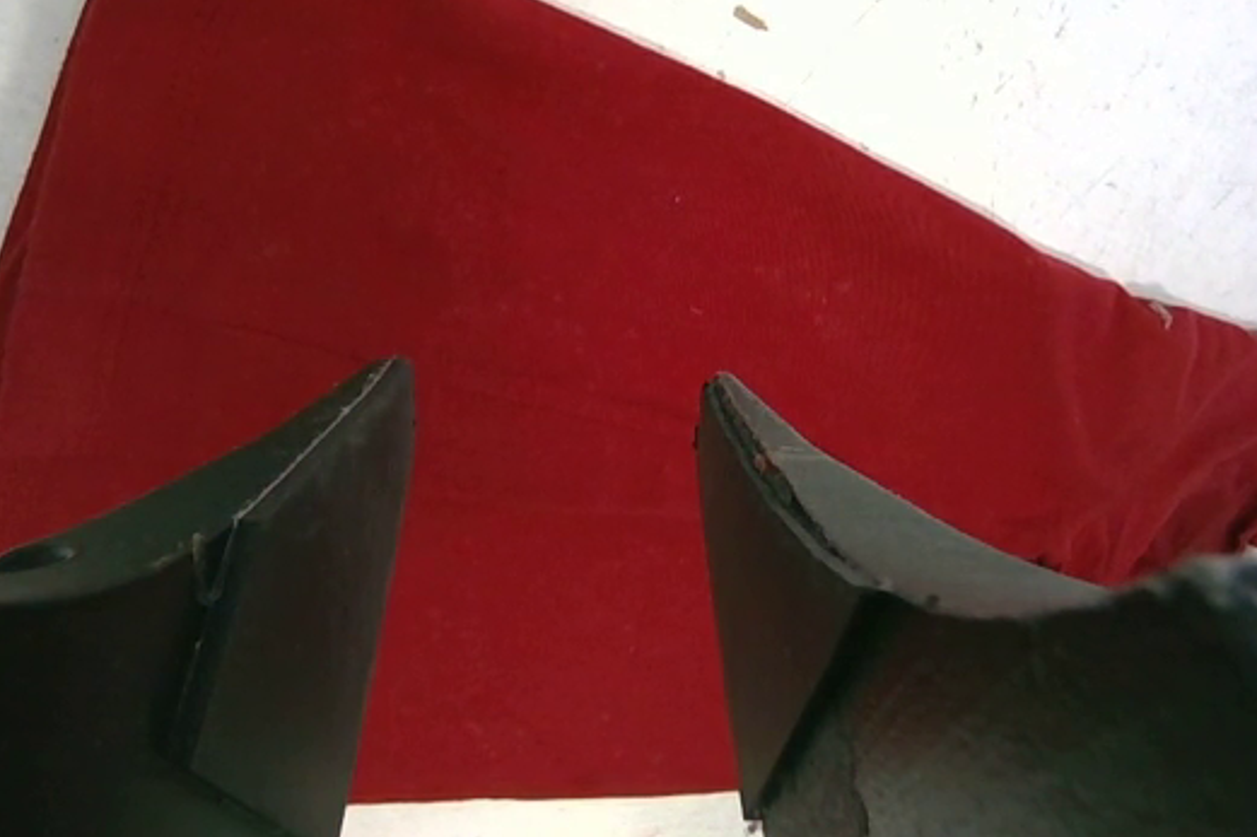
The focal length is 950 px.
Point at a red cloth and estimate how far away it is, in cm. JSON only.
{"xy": [329, 153], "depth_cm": 21.2}
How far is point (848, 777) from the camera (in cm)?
6.8
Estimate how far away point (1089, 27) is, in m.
0.319
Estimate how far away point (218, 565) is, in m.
0.076
